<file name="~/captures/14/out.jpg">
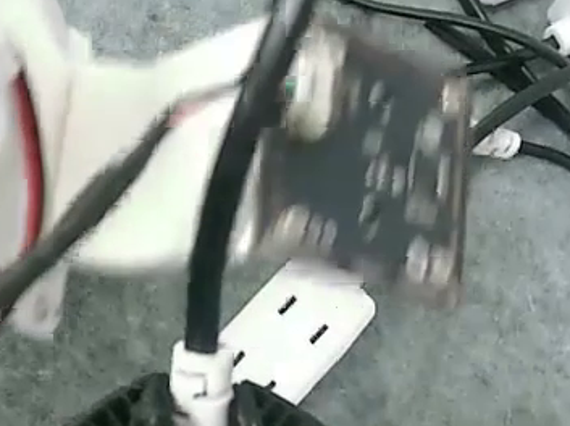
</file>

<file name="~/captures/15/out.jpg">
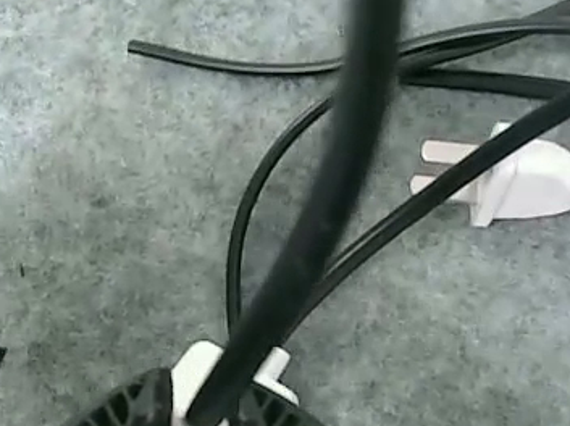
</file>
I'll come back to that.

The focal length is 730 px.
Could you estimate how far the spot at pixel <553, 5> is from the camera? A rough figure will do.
192 mm
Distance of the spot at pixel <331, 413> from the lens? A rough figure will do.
171 mm
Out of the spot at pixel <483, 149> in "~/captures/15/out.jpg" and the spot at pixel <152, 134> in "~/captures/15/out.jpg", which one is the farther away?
the spot at pixel <152, 134> in "~/captures/15/out.jpg"
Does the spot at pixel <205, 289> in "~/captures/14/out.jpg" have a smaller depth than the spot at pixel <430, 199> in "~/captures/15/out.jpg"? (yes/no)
yes
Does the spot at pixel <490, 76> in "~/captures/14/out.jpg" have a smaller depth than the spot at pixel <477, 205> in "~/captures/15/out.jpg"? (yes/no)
no
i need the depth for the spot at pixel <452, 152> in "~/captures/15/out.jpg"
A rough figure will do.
173 mm
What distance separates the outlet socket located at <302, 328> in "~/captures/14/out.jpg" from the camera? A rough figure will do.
208 mm
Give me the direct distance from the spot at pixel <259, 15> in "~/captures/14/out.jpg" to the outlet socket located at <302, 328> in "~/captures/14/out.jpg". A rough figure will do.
112 mm
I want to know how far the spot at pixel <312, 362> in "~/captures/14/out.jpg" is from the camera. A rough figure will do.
205 mm
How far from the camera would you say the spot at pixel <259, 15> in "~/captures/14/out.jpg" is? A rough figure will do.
256 mm
